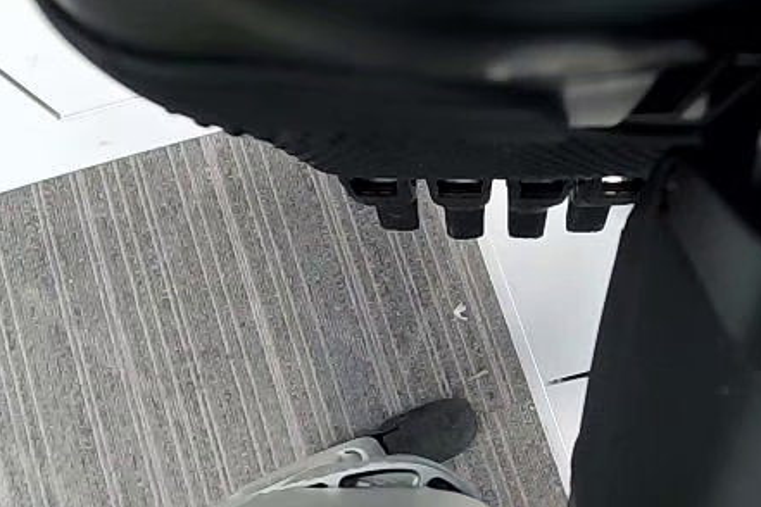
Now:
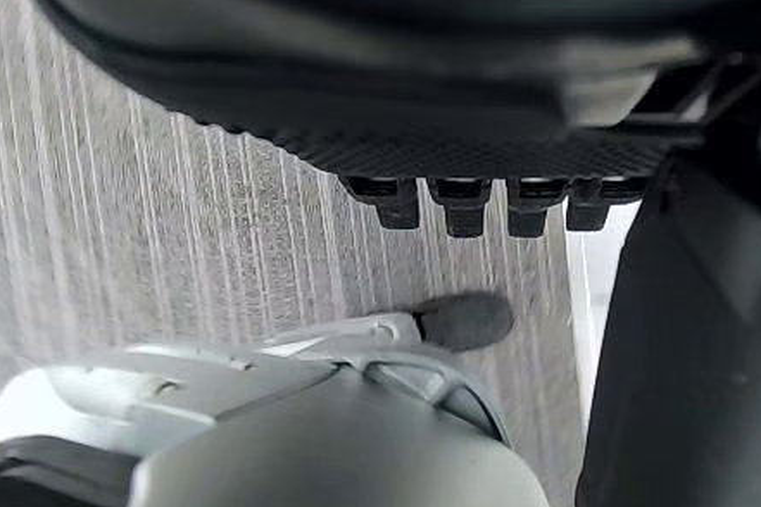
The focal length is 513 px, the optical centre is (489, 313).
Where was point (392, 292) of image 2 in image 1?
[350, 420]
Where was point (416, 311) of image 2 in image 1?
[378, 433]
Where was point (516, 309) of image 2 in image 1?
[478, 407]
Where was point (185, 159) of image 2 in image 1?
[125, 337]
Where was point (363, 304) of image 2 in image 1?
[322, 439]
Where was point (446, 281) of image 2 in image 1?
[402, 397]
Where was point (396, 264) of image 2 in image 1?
[349, 392]
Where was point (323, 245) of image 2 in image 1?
[275, 390]
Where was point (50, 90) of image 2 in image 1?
out of view
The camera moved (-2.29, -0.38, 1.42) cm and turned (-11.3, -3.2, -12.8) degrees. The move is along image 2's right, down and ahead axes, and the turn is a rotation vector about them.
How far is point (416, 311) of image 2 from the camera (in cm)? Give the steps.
In image 1: (378, 433)
Lens distortion: small
With the camera's turn undone = (378, 433) rotated by (11.3, 3.2, 12.8) degrees = (398, 306)
Parallax in x = 398 - 416 = -18 px
Pixels from centre = 398 - 489 = -91 px
Depth = (focal length * move right - pixels from centre * move ahead) / parallax = (513 * (-2.29) - (-91) * 1.42) / (-18) = (-1174.77 - (-129.22)) / (-18) = -1045.55 / (-18) = 58.1 cm
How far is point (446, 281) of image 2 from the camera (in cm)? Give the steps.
In image 1: (402, 397)
Lens distortion: small
With the camera's turn undone = (402, 397) rotated by (11.3, 3.2, 12.8) degrees = (427, 278)
Parallax in x = 427 - 446 = -19 px
Pixels from centre = 427 - 489 = -62 px
Depth = (focal length * move right - pixels from centre * move ahead) / parallax = (513 * (-2.29) - (-62) * 1.42) / (-19) = (-1174.77 - (-88.04)) / (-19) = -1086.73 / (-19) = 57.2 cm
